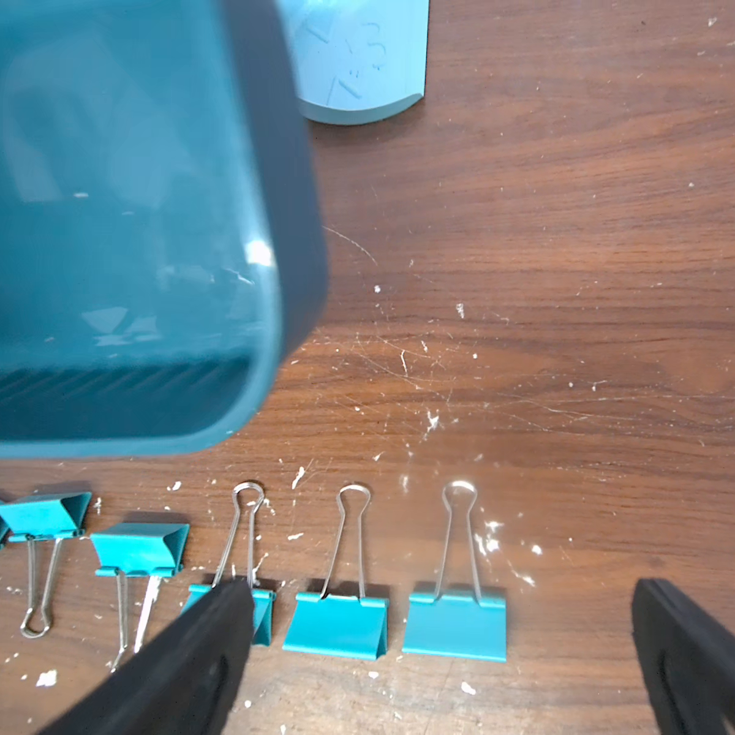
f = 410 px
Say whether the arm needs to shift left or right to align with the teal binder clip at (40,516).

left

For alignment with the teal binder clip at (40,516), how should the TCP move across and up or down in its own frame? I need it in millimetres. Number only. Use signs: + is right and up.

[-250, -114]

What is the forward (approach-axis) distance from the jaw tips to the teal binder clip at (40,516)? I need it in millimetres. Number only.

137

